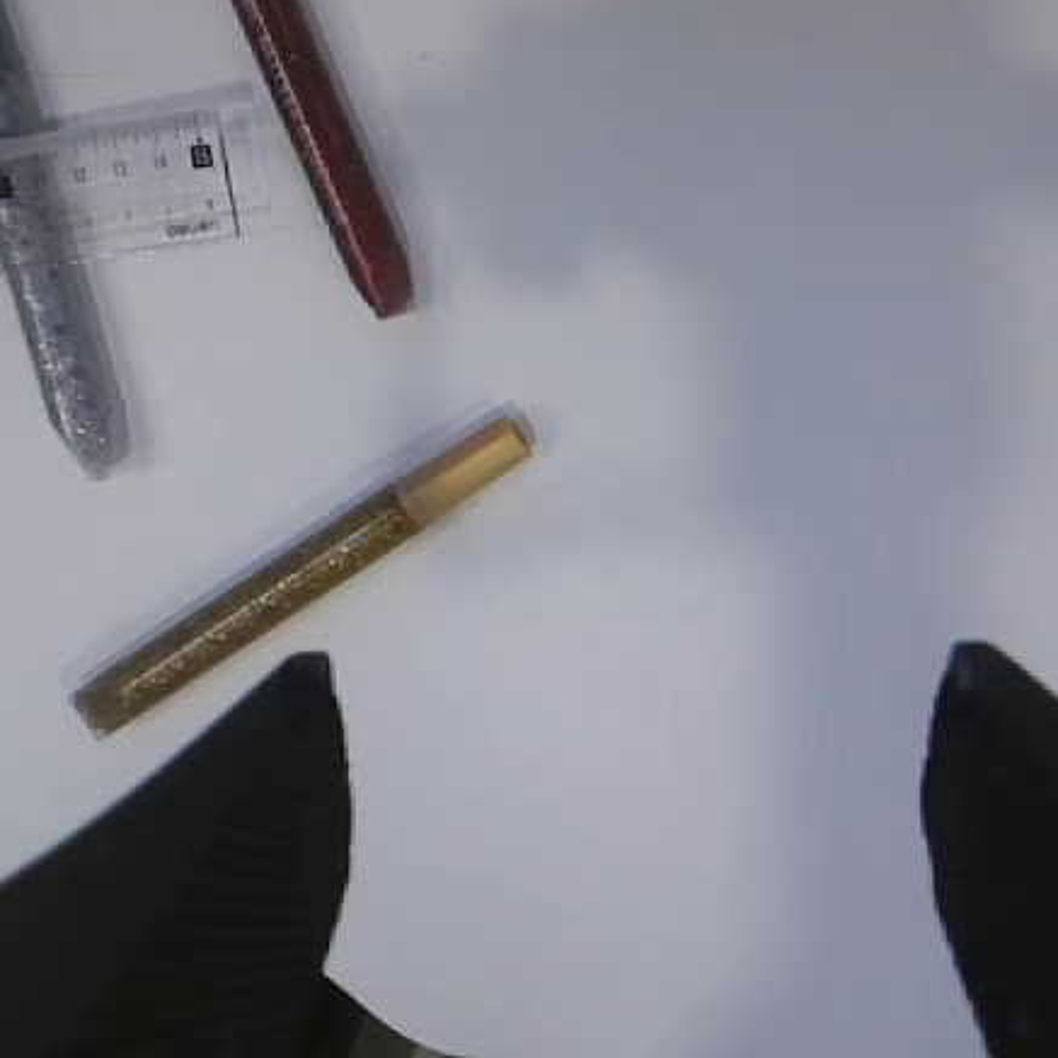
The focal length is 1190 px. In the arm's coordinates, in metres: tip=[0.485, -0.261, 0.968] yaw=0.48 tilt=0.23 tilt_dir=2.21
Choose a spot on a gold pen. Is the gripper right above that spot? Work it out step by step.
Gold pen: at (301, 572)
Spot straight below the gripper: (645, 396)
Gap right in the image ~ -0.083 m
Gap up in the image ~ -0.042 m
Image right, in the arm's axes = (cos(yaw), sin(yaw)) = (cos(0.48), sin(0.48)) = (0.887, 0.462)
Image up, in the arm's axes = (-sin(yaw), cos(yaw)) = (-0.462, 0.887)
Move = gap right * image right + gap up * image up = -0.083 * (0.887, 0.462) + (-0.042) * (-0.462, 0.887) = (-0.054, -0.076) m
Target = tip + move = (0.485, -0.261) + (-0.054, -0.076) = (0.431, -0.337) m
Length of the move = sqrt((-0.054)**2 + (-0.076)**2) = 0.093 m
Lined up (within 0.02 m)? 0.093 >= 0.02, so no
